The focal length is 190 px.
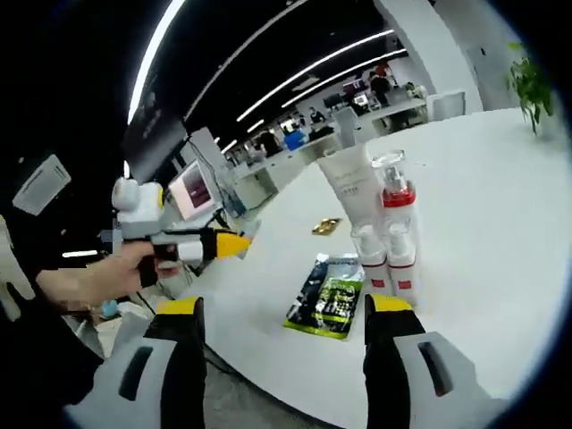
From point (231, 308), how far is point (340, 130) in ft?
8.205

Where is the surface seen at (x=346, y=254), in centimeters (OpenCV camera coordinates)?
(11.9, 7.3, 33.8)

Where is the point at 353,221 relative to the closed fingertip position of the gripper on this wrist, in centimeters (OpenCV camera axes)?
(7.6, -4.8, 9.7)

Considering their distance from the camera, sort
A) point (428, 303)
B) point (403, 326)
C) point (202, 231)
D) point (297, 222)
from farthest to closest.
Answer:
point (297, 222)
point (202, 231)
point (428, 303)
point (403, 326)

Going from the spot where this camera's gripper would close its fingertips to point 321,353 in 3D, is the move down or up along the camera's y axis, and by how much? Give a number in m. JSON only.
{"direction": "down", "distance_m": 0.123}

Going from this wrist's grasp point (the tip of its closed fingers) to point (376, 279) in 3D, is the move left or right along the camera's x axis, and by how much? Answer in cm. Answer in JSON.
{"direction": "right", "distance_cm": 9.2}

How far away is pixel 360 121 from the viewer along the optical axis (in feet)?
7.216

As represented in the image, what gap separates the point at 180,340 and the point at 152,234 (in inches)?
7.31

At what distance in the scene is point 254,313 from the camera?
330 mm

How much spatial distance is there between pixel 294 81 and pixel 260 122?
61.80 inches

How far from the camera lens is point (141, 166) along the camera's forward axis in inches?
30.52

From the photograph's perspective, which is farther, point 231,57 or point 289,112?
point 289,112

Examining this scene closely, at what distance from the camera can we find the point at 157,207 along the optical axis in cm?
20.5

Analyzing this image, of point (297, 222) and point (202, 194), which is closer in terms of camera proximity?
point (297, 222)

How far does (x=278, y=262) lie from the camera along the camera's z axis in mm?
447

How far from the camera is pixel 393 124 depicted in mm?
2444

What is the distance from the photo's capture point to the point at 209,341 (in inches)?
12.09

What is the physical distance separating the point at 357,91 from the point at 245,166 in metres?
3.504

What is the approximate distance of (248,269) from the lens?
0.496m

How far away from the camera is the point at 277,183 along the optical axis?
3231mm

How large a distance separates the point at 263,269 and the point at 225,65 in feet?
11.054

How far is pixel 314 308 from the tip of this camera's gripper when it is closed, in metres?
0.168

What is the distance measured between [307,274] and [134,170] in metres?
1.083

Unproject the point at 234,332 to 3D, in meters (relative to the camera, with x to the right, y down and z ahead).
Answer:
(-0.093, 0.225, 0.303)

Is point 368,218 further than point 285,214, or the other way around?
point 285,214

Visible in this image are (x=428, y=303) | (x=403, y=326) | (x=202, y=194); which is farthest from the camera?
(x=202, y=194)

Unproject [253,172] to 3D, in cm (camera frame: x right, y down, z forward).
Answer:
(-62.0, -88.3, 384.5)
